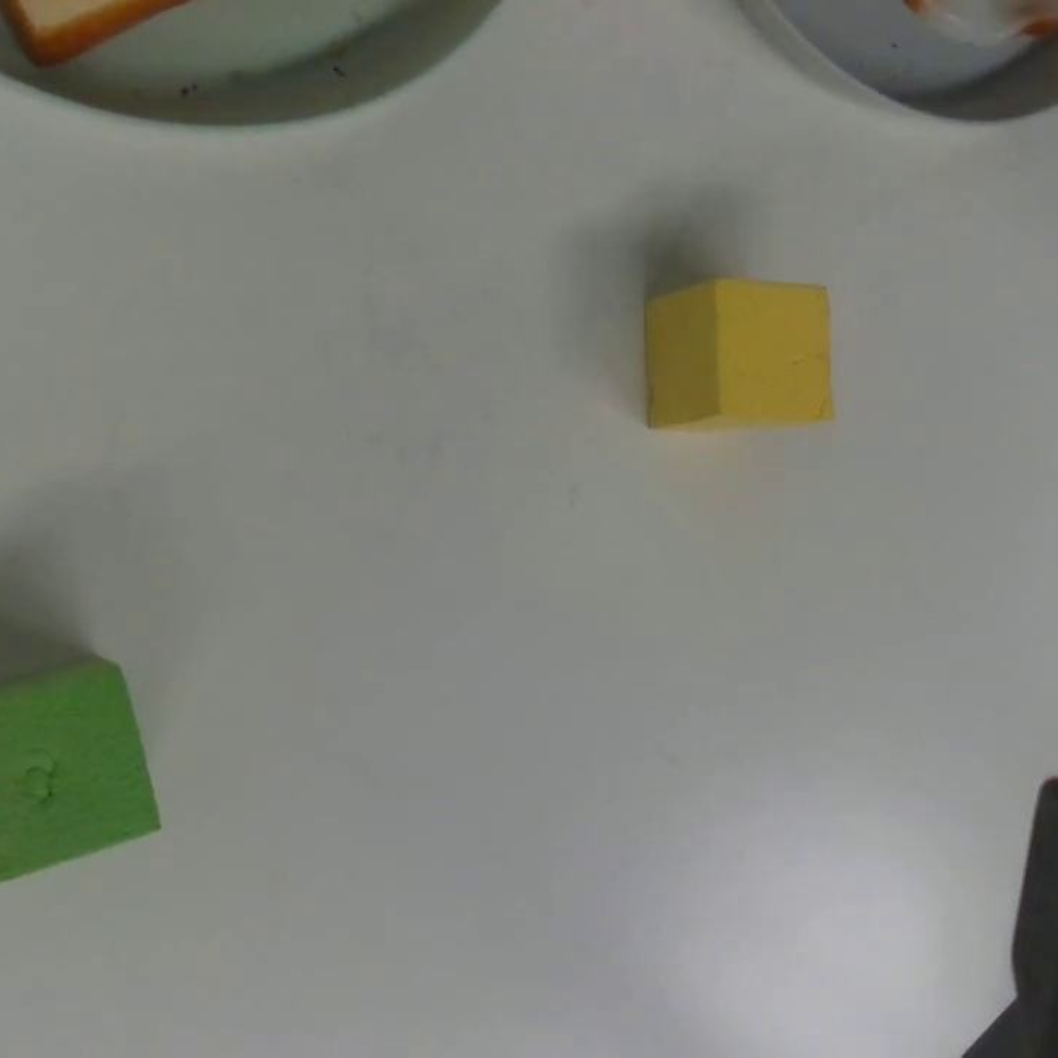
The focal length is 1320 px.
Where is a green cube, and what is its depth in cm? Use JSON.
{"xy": [38, 747], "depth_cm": 24.7}
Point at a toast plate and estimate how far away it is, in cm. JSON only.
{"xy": [234, 60], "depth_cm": 30.7}
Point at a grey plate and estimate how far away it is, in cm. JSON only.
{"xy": [873, 53], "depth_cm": 39.5}
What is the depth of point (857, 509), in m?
0.39
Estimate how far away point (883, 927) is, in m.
0.38
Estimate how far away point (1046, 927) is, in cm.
10.8
